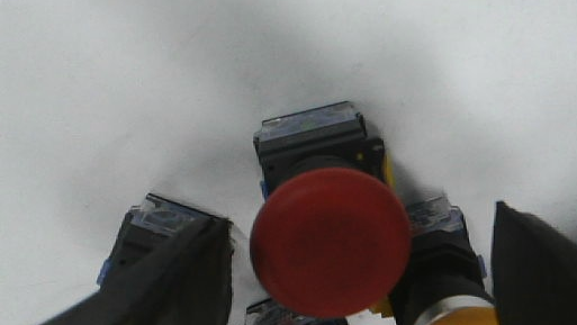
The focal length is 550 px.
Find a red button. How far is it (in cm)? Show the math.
Location: (331, 231)
Edges: (251, 242), (409, 242)
Size in the image = 409 - 251 = 158 px
Real size ≈ 3.7 cm
Distance = focal length · real size / size in the image = 550 · 3.7 / 158 = 12.9 cm
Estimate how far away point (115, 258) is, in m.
0.165
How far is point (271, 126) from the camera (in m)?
0.190
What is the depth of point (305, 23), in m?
0.189
